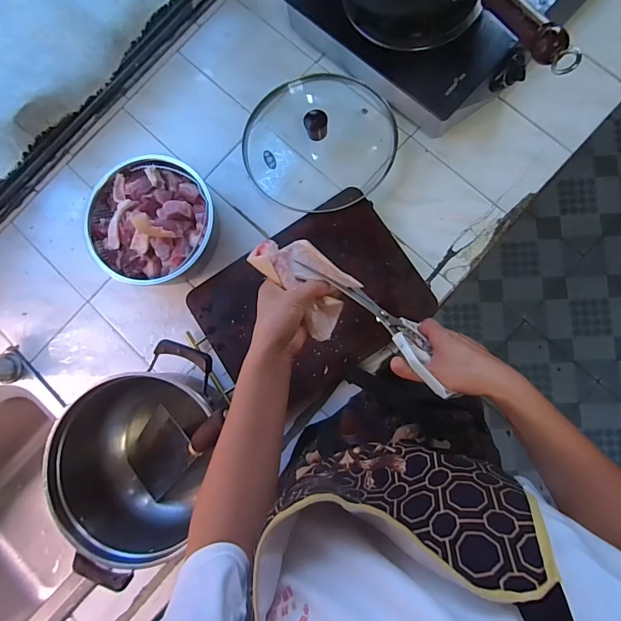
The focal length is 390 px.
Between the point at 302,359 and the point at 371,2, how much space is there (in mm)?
539

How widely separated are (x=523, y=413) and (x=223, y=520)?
308mm

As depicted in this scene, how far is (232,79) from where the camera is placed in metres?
0.756

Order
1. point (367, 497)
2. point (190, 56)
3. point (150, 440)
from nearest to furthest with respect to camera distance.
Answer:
point (367, 497) < point (150, 440) < point (190, 56)

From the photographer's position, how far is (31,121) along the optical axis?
2.116ft

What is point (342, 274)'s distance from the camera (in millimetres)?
457

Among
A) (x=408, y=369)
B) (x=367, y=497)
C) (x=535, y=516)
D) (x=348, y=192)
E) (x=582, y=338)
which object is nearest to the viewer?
(x=535, y=516)

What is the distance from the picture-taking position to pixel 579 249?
1279 mm

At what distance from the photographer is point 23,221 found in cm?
71.5

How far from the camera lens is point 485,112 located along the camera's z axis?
2.180ft

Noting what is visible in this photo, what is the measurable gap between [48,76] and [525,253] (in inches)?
52.41

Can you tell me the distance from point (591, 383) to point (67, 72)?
5.072 feet

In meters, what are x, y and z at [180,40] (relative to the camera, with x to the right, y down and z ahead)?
(-0.246, -0.510, 0.740)

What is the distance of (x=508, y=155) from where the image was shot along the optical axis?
0.653 meters

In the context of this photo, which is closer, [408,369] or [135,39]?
[408,369]

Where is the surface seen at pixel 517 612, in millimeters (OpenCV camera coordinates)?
(113, 165, 212)

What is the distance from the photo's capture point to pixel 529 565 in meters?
0.230

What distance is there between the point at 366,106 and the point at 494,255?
82.6 centimetres

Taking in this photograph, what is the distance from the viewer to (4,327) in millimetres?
700

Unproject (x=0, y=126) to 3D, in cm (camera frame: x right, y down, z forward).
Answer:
(-48.9, -29.0, 62.1)

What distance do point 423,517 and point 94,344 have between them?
617 mm

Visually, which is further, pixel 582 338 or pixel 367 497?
pixel 582 338

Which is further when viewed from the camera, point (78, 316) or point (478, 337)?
point (478, 337)
